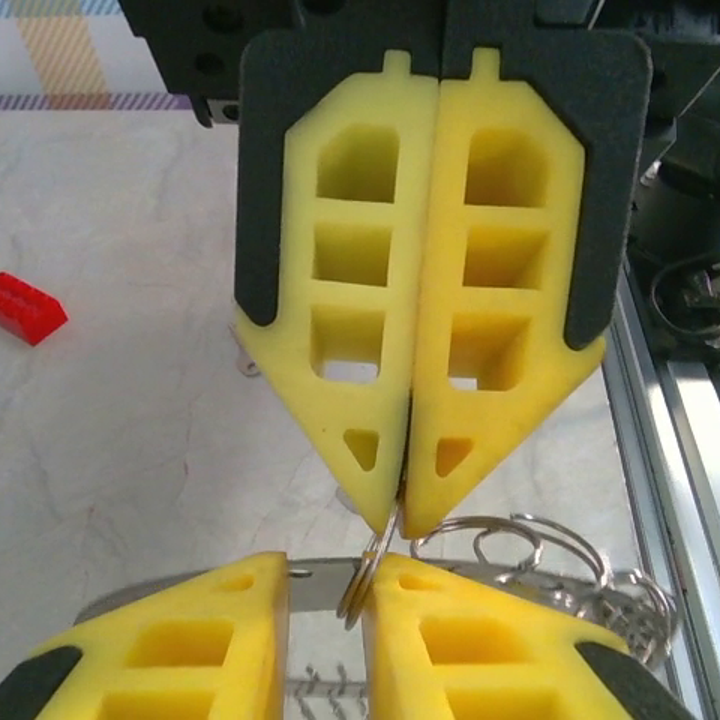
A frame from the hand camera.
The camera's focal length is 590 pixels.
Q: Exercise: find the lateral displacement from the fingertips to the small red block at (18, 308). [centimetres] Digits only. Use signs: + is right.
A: -20.7
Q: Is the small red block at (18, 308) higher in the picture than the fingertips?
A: yes
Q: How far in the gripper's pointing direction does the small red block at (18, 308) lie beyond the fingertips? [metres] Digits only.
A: 0.310
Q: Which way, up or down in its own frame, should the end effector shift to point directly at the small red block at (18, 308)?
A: down
